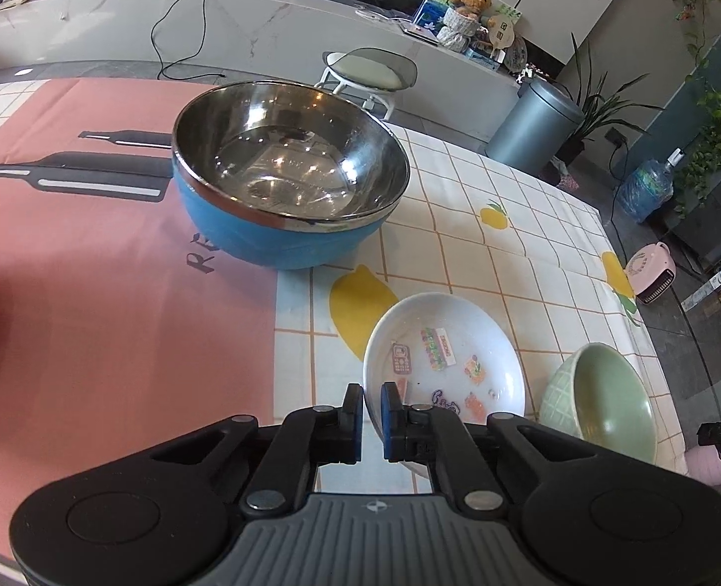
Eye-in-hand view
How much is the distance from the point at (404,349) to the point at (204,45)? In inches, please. ~53.2 inches
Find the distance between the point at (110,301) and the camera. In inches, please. ~6.4 inches
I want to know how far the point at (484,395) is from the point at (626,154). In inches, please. ~92.2 inches
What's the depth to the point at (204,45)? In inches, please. ~39.7 inches
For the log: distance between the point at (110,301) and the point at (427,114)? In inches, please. ~55.4 inches
